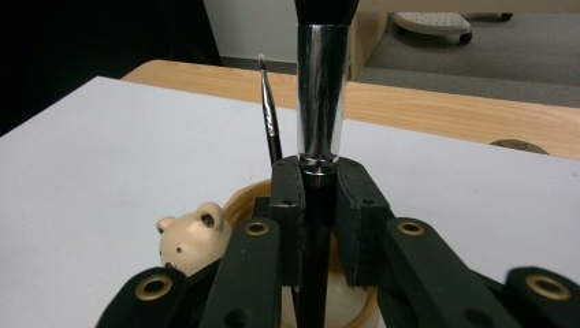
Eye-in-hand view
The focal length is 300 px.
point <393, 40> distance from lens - 1.696 metres
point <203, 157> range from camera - 0.284 metres
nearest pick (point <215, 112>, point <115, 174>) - point <115, 174>
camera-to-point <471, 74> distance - 1.347 metres
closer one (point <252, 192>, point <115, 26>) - point <252, 192>
